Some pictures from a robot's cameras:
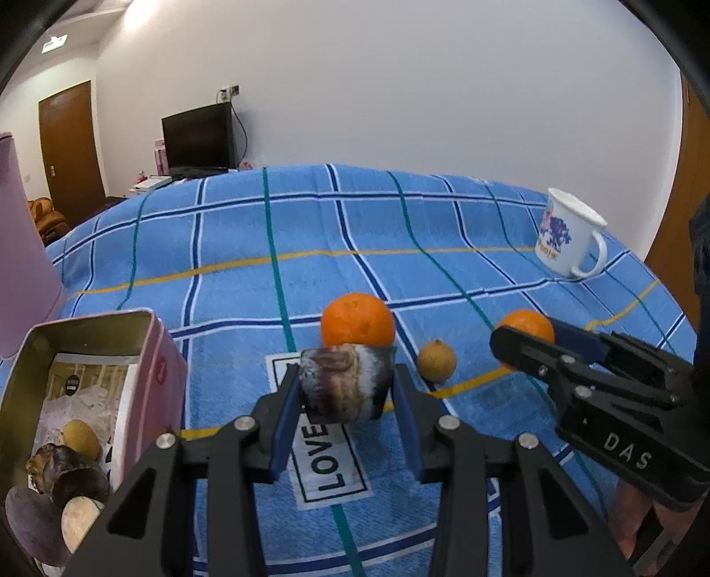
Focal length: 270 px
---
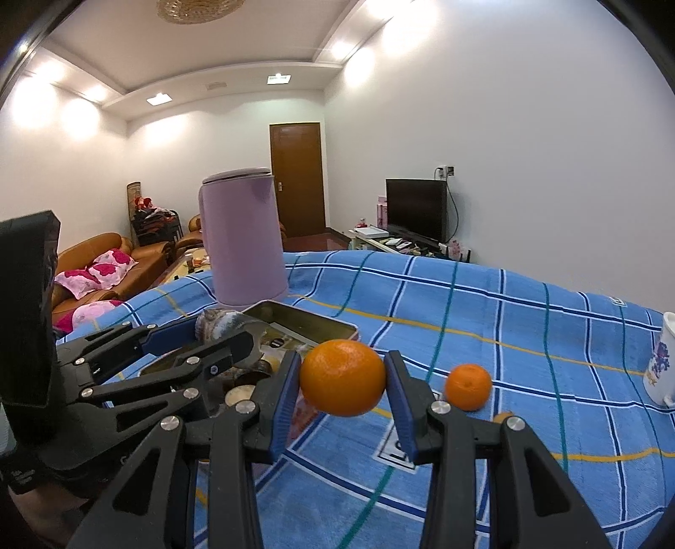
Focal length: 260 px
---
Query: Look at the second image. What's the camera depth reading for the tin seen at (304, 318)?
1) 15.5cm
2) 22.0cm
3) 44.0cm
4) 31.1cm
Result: 4
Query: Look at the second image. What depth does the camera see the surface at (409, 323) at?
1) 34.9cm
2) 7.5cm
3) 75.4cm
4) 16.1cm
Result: 1
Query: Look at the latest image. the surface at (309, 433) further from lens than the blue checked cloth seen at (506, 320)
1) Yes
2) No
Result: 2
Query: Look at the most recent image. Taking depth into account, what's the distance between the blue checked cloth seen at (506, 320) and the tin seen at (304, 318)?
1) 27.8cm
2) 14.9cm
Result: 1
